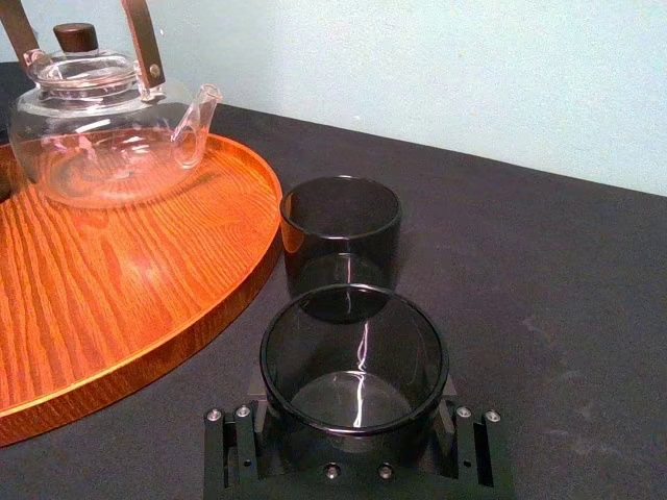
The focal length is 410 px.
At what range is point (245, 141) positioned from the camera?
438 mm

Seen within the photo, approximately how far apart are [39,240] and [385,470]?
294 millimetres

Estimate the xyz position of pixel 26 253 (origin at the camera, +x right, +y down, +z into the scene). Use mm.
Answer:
(-213, -2, 280)

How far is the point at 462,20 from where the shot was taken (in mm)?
354

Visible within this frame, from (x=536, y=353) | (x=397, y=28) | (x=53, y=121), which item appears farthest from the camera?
(x=397, y=28)

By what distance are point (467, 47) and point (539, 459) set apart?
33.5 cm

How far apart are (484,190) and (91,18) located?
0.606 metres

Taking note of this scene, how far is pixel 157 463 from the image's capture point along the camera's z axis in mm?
169

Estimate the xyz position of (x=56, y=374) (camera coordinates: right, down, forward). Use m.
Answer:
(-0.138, 0.058, 0.201)

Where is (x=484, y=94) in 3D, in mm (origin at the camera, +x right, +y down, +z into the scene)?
(137, -150, 376)

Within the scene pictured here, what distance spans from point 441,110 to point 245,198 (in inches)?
8.43

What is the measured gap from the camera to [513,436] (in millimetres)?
175

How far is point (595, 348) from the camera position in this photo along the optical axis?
212 millimetres

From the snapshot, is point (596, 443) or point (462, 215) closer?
point (596, 443)

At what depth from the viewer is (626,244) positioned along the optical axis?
0.928 feet

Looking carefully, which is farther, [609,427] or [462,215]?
[462,215]

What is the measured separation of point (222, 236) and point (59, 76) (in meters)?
0.163

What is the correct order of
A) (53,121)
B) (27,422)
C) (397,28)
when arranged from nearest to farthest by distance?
(27,422), (53,121), (397,28)

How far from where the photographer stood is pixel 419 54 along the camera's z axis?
0.386 m

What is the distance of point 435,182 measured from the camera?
356mm

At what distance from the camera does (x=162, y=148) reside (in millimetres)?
305

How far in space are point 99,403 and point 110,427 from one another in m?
0.013

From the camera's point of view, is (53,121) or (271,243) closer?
(271,243)
